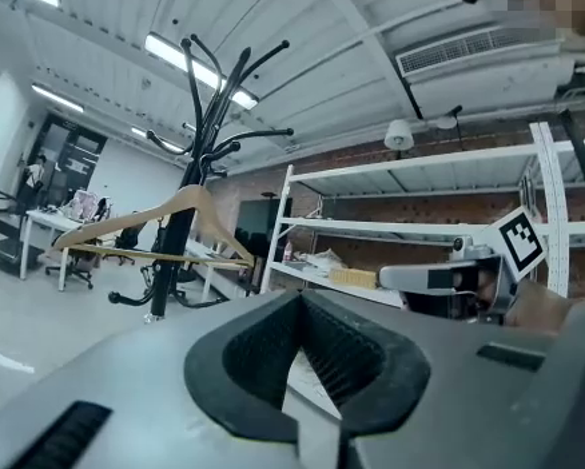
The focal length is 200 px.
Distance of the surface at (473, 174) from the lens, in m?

approx. 1.057 meters

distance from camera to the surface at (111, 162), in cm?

approx. 364.6 centimeters

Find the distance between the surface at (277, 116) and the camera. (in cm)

approx. 253.4 centimeters

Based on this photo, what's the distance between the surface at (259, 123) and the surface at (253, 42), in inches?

approx. 54.2 inches

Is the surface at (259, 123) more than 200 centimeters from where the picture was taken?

yes

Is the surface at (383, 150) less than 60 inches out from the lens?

no

